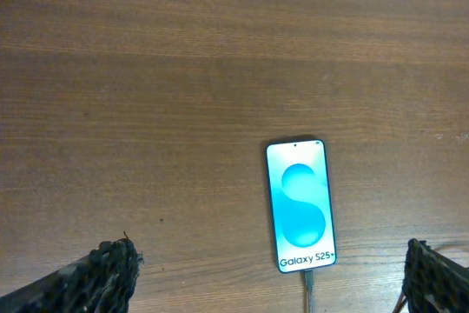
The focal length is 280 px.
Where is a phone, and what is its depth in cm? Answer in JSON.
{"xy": [296, 159], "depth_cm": 34.7}
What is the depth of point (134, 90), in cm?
32.5
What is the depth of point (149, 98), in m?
0.328
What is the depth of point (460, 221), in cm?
39.8
